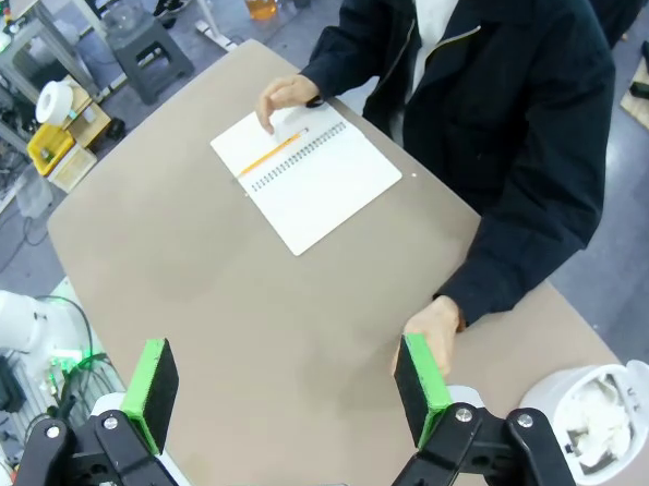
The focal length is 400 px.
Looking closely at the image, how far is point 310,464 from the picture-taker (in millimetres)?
488

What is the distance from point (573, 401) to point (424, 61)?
0.527 metres

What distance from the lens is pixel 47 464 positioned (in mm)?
64

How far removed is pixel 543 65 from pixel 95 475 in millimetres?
546

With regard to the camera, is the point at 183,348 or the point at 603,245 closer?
the point at 183,348

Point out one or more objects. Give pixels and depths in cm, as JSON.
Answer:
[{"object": "bin", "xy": [625, 461], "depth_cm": 30.9}, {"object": "paper", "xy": [589, 409], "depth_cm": 34.9}]

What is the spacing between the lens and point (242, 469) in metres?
0.496

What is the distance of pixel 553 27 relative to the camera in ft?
1.217

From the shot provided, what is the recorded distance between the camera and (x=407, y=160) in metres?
0.616

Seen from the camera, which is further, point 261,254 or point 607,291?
point 607,291

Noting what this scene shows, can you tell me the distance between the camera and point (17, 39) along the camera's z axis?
1332 millimetres

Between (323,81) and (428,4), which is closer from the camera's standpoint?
(428,4)

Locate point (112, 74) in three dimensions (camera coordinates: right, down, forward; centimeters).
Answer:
(-133.3, -107.5, 210.4)

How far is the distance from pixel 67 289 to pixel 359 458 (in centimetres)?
73.7

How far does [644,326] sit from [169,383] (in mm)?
1803

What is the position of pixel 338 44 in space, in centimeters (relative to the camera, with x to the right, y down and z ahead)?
(2.7, -36.5, 66.5)

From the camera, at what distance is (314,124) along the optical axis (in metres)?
0.660

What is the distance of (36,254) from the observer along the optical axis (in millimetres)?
1709
